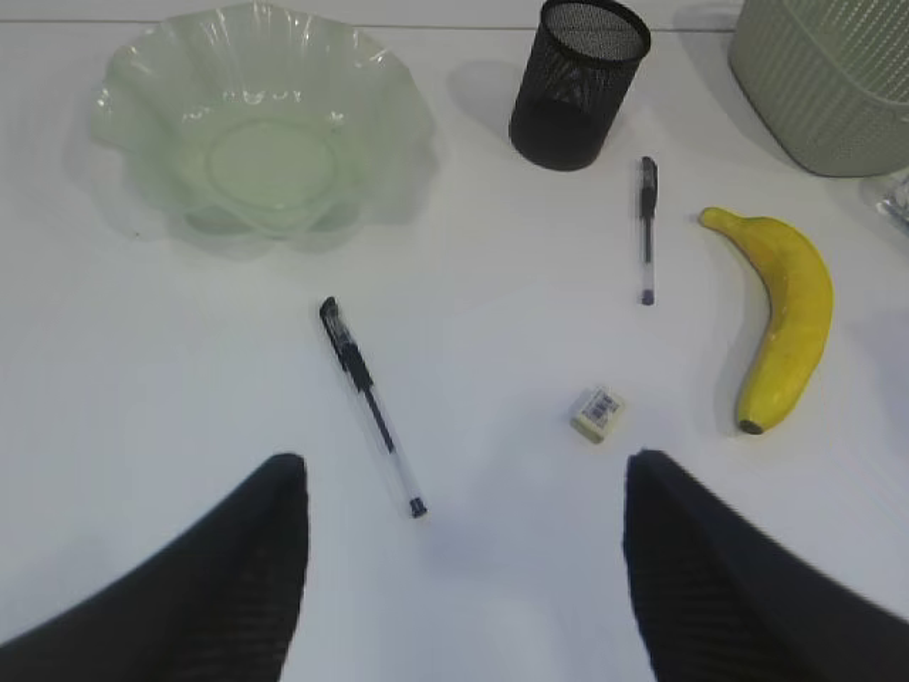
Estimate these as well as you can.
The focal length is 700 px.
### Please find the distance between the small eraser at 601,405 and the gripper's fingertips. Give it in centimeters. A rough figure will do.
Around 33 cm

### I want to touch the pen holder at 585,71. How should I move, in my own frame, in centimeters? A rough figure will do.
Right: 9 cm, up: 6 cm, forward: 42 cm

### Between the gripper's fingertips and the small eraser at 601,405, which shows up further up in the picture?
The small eraser at 601,405

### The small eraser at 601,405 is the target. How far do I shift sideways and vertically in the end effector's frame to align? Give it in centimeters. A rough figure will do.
Right: 9 cm, down: 14 cm

